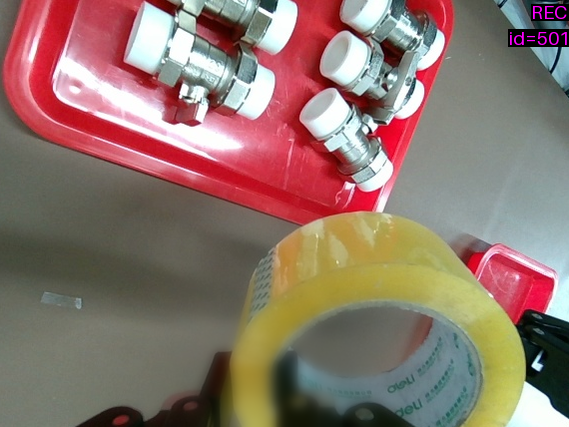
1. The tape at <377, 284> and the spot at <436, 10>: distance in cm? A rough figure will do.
36
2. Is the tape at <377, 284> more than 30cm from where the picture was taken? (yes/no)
no
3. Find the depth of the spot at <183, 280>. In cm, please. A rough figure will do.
35
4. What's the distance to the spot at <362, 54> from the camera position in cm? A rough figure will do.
33
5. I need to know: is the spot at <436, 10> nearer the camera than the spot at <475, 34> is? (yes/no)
yes
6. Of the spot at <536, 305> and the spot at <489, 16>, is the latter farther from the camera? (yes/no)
no
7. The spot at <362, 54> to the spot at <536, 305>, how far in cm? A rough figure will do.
57
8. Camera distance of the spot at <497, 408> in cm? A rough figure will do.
15
